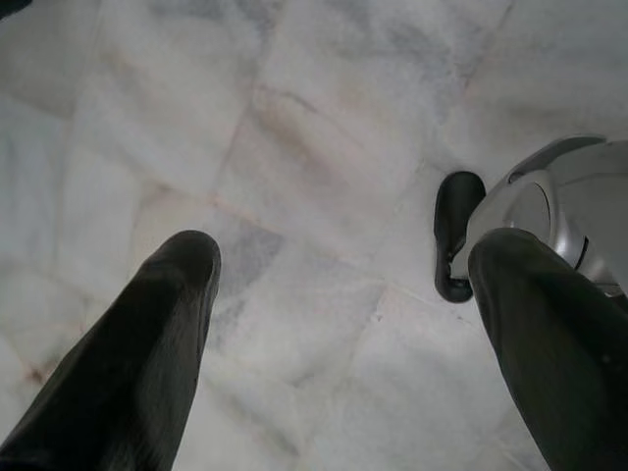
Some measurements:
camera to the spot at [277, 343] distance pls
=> 0.64 metres
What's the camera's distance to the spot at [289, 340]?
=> 0.64 metres
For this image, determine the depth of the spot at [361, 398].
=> 0.64 metres
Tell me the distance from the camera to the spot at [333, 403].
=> 0.65 metres
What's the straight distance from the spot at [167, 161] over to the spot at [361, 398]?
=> 0.48 metres
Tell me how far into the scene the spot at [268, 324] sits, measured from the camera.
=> 0.64 metres
